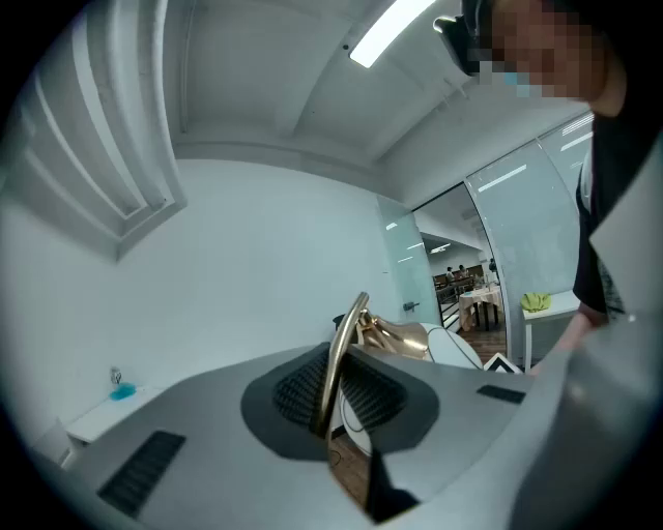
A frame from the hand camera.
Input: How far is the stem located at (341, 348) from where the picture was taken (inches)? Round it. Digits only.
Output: 4
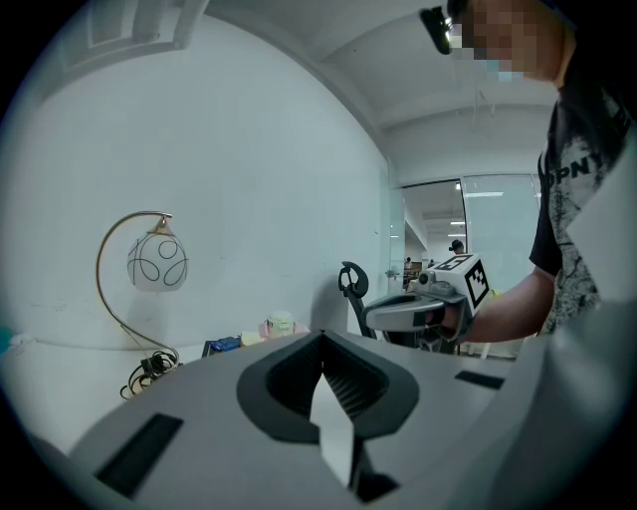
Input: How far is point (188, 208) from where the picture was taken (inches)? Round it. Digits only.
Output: 15
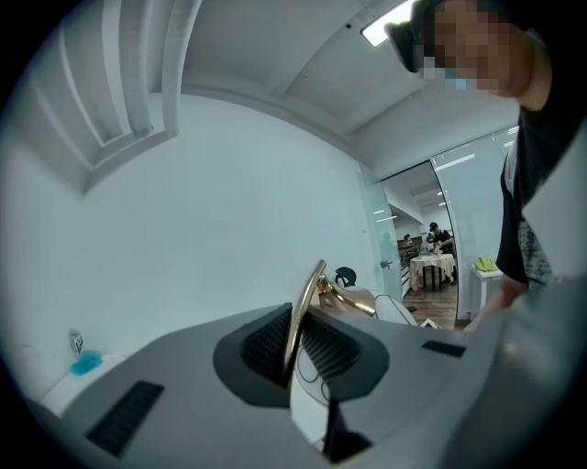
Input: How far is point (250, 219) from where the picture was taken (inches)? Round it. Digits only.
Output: 31
